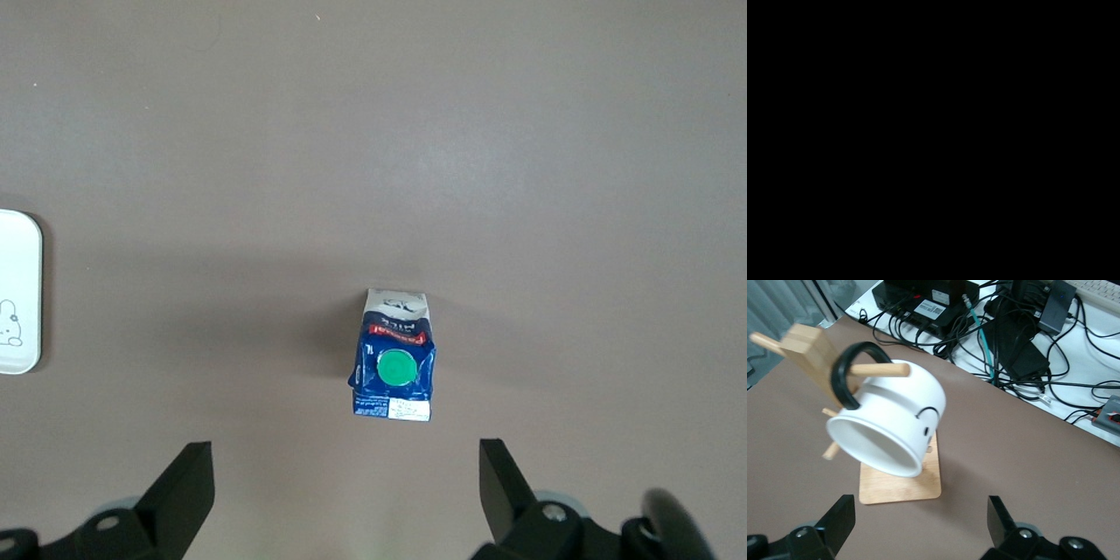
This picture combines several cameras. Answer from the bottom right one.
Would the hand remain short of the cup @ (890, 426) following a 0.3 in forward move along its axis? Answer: yes
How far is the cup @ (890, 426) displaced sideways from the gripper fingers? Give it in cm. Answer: Just about 2.5 cm left.
